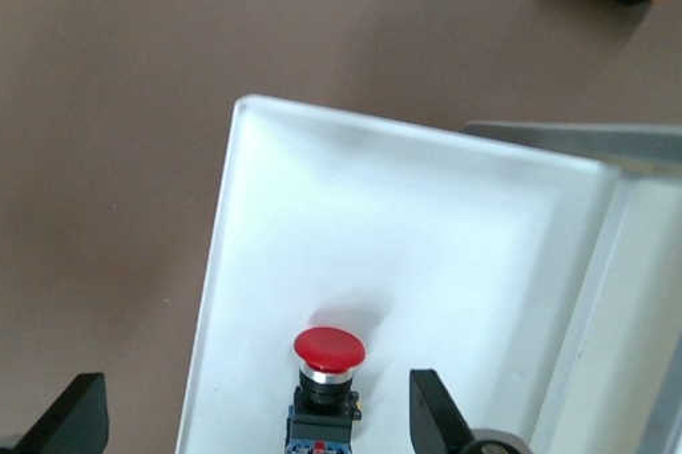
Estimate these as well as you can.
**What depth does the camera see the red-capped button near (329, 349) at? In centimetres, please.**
27.4

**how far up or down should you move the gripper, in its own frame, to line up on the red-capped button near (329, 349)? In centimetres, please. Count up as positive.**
-3.6

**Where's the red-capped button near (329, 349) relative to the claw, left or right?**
right

